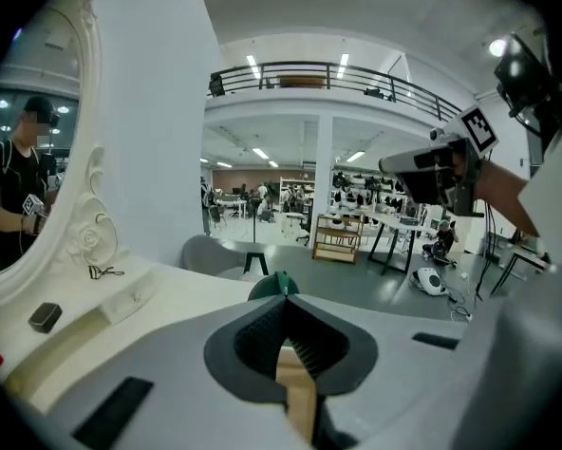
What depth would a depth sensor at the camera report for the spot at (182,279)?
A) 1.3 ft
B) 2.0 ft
A) 1.3 ft
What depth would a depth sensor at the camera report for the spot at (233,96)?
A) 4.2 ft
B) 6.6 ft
B) 6.6 ft
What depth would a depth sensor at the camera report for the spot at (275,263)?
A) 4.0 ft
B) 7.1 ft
B) 7.1 ft
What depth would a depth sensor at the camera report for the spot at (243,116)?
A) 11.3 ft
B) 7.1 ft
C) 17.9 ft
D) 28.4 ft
B) 7.1 ft
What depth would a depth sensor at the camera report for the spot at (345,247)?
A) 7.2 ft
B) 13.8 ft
A) 7.2 ft
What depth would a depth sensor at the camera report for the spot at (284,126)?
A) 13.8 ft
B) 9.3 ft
B) 9.3 ft
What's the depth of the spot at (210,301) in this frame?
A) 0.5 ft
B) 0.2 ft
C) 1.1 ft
C) 1.1 ft
